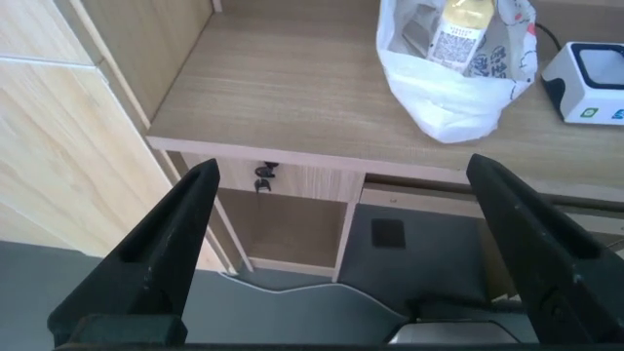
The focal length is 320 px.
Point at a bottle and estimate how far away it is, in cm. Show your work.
Position in the image: (453, 42)
Opposite edges: (440, 22), (482, 38)
Apparent span = √((482 - 440)² + (38 - 22)²) = 45 px
True span ≈ 5.7 cm
Depth = focal length · true span / apparent span = 320 · 5.7 / 45 = 40.5 cm
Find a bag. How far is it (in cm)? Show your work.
Position in the image: (453, 102)
Opposite edges: (384, 71), (535, 71)
Apparent span = 535 - 384 = 151 px
True span ≈ 21.2 cm
Depth = focal length · true span / apparent span = 320 · 21.2 / 151 = 44.9 cm
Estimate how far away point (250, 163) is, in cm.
48.2
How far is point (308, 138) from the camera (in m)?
0.450
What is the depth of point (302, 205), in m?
1.070
